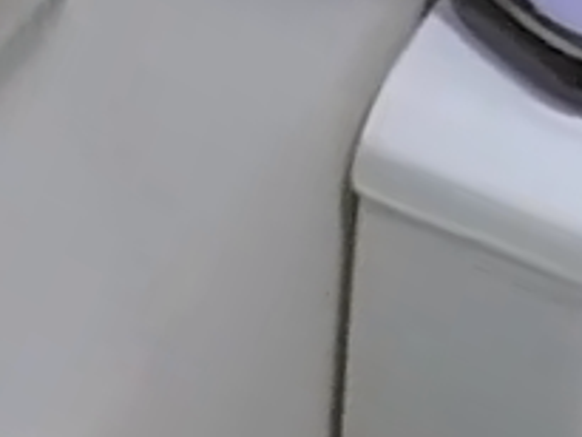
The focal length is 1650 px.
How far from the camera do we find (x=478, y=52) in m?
0.70

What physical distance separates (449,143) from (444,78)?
0.093 feet

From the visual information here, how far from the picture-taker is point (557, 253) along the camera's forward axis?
0.70 m

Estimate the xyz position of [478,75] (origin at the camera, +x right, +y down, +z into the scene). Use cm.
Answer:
(8.0, -6.2, 70.4)

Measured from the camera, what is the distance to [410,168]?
70.8cm

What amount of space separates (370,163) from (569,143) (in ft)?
0.29

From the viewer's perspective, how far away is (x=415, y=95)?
709 mm

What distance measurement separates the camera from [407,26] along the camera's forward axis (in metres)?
0.75

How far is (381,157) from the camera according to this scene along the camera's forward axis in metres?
0.71

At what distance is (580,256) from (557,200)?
0.086 ft

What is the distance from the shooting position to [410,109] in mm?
709

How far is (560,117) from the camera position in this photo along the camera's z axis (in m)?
0.69

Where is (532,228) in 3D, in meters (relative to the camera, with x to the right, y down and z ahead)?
(0.103, 0.004, 0.696)

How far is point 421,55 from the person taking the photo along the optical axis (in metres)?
0.71

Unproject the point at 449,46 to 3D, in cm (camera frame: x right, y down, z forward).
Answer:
(6.8, -7.4, 70.7)
